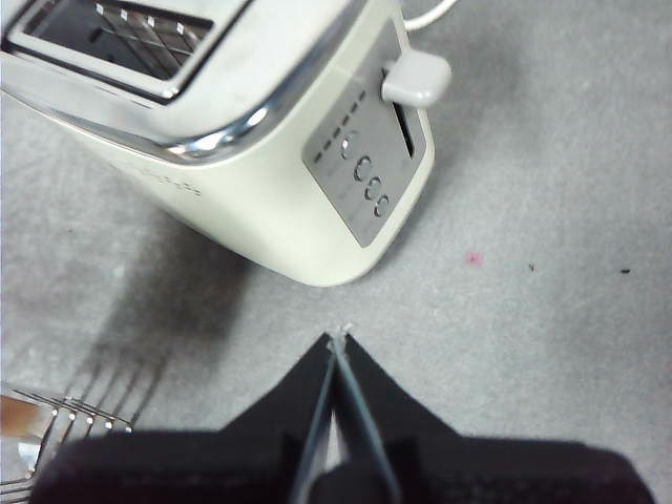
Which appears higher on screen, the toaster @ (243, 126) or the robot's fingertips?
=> the toaster @ (243, 126)
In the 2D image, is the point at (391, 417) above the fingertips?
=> no
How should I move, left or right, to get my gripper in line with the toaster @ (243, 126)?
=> left
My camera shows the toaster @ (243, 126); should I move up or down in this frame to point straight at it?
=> up
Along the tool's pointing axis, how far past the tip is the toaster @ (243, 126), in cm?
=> 8.0 cm
